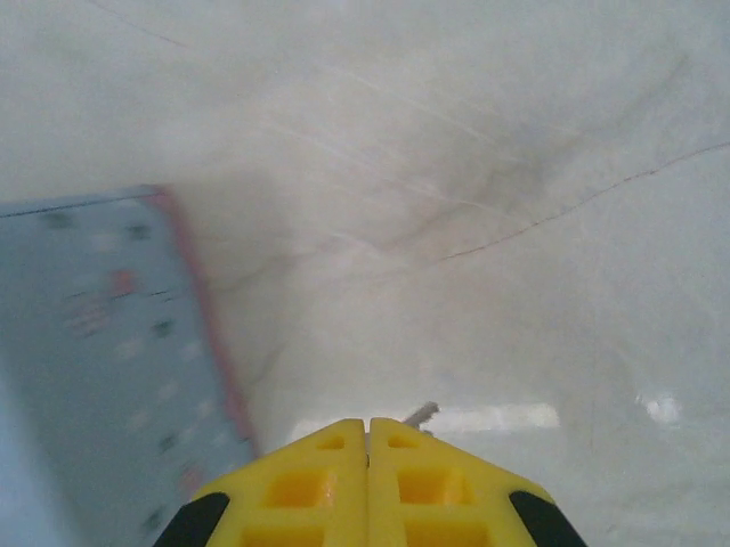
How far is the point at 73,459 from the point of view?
10.3cm

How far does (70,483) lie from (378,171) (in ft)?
0.363

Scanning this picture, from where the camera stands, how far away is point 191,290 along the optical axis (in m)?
0.153

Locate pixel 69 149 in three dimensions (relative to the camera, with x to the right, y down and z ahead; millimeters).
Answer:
(-105, -45, 160)

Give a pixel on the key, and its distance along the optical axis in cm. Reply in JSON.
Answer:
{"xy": [421, 414], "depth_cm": 15.1}

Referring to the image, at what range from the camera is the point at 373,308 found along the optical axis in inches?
5.72

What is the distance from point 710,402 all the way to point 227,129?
164 mm

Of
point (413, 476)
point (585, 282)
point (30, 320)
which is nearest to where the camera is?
point (413, 476)

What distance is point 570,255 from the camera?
0.125m

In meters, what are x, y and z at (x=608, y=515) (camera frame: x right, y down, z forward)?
(0.081, 0.078, 0.144)

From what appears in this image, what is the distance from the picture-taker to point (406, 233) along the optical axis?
136 millimetres

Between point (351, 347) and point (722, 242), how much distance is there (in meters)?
0.108

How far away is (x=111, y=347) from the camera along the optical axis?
118mm

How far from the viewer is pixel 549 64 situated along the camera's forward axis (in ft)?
0.373

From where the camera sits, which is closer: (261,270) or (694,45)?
(694,45)

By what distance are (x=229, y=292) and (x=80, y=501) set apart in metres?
0.075

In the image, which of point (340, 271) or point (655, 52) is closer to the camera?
point (655, 52)

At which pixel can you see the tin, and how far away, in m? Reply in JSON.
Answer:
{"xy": [104, 343], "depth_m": 0.116}

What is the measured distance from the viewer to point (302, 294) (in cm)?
15.1
